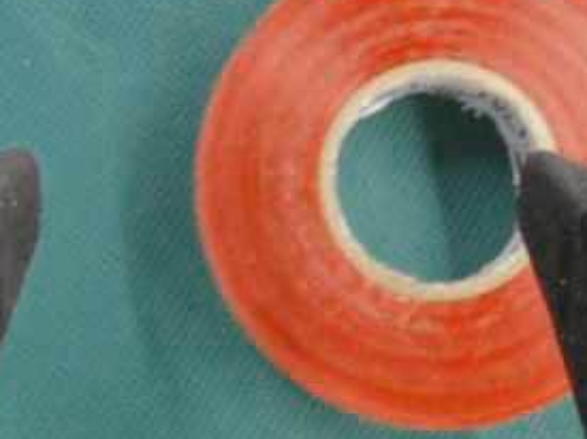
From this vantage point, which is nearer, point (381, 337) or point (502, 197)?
point (381, 337)

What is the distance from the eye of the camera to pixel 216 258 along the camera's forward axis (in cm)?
20.7

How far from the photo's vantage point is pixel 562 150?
8.24 inches

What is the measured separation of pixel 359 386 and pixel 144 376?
0.128 ft

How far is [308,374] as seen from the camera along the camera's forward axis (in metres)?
0.206

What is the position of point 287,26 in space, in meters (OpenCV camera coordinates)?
(-0.001, -0.030, 0.209)

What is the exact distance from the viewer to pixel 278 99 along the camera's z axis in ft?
0.686

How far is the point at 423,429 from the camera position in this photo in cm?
20.6

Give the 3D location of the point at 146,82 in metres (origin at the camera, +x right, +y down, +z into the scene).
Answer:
(-0.024, -0.023, 0.228)

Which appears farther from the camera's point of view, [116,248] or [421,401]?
[116,248]

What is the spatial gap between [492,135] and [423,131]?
0.44 inches

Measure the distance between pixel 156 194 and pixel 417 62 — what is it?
0.161 feet

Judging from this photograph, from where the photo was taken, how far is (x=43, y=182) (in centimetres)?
22.7

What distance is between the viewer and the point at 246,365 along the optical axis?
0.741 ft

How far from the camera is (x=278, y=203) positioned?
208mm

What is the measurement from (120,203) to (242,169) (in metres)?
0.028

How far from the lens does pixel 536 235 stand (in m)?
0.162

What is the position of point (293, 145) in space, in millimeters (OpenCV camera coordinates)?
(0, -11, 209)

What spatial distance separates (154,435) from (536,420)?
6.2 centimetres

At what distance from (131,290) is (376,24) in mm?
60
